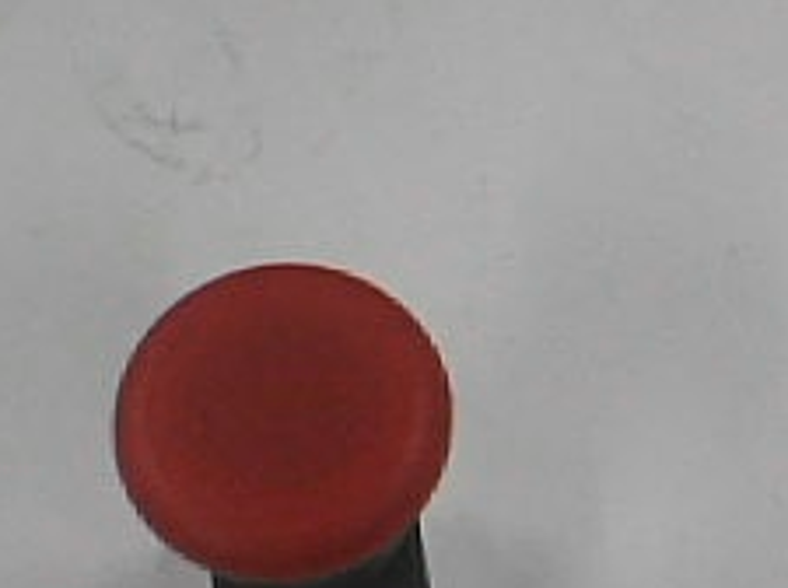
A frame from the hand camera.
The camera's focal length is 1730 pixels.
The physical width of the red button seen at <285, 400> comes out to 4 centimeters.
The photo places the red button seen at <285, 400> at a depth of 19 centimeters.
